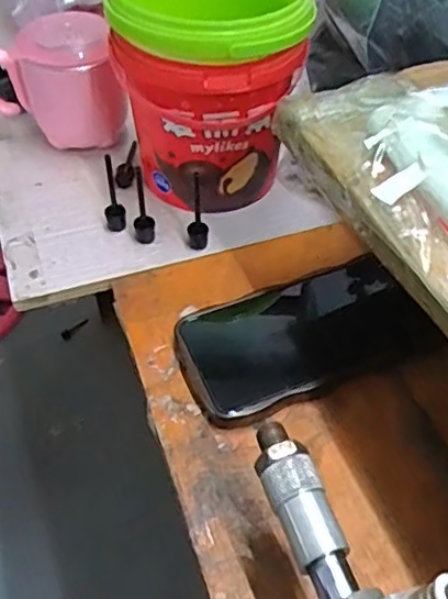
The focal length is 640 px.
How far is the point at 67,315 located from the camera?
1298 millimetres

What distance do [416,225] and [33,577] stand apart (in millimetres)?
980

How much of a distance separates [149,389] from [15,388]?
0.944m

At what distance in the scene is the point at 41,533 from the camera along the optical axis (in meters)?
1.087

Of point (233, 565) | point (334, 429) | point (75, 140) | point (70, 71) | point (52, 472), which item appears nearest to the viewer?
point (233, 565)

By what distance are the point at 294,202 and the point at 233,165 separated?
6.9 cm

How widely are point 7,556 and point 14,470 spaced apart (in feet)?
0.459

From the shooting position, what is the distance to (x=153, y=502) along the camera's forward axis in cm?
108.5

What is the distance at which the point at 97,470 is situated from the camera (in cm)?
112.8

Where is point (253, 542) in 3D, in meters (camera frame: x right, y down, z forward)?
(0.015, 0.120, 0.325)

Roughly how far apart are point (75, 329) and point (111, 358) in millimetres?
114

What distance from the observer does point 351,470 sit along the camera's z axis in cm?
34.9

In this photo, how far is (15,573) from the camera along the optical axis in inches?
41.60

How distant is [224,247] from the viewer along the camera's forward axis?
46.5cm

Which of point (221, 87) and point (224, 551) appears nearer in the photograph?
point (224, 551)

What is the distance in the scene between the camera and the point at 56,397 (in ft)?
4.001

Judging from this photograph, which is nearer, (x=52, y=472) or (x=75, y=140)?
(x=75, y=140)

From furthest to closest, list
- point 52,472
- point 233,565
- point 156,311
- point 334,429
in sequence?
point 52,472
point 156,311
point 334,429
point 233,565

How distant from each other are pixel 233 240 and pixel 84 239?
109 mm

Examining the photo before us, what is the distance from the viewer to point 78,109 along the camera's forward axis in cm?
51.2

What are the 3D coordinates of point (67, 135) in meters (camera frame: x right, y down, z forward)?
(-0.130, -0.136, 0.533)

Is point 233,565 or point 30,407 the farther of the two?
point 30,407

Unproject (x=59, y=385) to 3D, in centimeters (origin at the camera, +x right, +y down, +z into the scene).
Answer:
(-30.9, 16.0, 123.9)
